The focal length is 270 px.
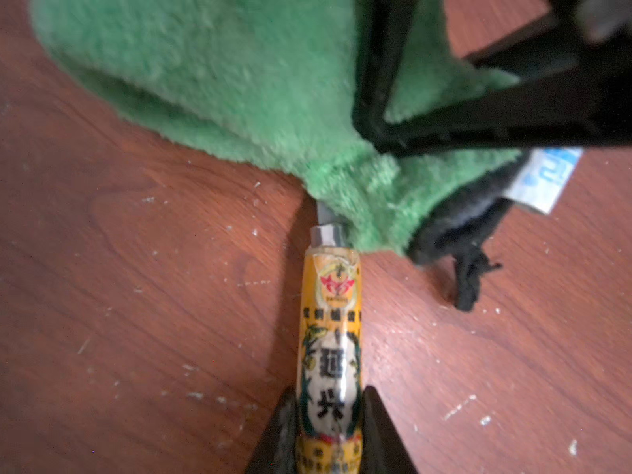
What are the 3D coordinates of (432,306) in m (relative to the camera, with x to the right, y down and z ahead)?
(0.052, 0.029, 0.115)

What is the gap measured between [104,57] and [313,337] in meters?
0.087

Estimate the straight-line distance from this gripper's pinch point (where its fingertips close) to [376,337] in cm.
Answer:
2.8

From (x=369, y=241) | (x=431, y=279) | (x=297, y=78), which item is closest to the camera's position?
(x=297, y=78)

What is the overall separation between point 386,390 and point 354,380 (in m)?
0.034

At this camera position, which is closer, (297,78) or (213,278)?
(297,78)

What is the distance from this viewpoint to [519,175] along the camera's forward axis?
7.6 cm

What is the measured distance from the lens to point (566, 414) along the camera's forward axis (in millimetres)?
123

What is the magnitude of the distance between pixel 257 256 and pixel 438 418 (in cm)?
9.9

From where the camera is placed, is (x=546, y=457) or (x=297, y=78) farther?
(x=546, y=457)

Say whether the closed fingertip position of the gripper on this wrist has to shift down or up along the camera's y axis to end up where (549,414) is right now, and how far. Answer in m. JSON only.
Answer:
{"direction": "down", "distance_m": 0.028}

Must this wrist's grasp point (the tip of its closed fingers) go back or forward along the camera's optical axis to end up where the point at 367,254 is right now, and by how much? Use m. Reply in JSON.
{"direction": "forward", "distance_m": 0.018}

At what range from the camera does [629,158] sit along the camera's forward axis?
15.5 cm

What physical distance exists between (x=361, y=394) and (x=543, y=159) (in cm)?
8.6

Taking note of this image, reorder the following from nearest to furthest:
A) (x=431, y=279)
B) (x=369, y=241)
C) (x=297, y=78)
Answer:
1. (x=297, y=78)
2. (x=369, y=241)
3. (x=431, y=279)

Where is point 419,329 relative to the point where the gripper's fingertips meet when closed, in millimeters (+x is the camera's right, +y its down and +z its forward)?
(39, -16, 18)

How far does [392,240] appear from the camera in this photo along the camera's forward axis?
0.285 feet

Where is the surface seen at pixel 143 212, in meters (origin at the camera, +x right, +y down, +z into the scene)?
(-0.060, -0.008, 0.097)

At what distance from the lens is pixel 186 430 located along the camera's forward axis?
0.091 m

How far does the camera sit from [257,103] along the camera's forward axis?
0.075 metres

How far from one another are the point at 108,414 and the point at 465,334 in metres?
0.138

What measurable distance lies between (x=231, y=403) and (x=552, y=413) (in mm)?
150

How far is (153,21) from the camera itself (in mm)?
64

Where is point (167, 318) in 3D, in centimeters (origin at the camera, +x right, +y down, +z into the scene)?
(-5.1, 2.7, 9.4)

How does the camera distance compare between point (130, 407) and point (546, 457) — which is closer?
point (130, 407)

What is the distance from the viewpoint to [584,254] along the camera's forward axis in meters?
0.138

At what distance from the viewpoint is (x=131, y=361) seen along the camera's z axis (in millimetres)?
91
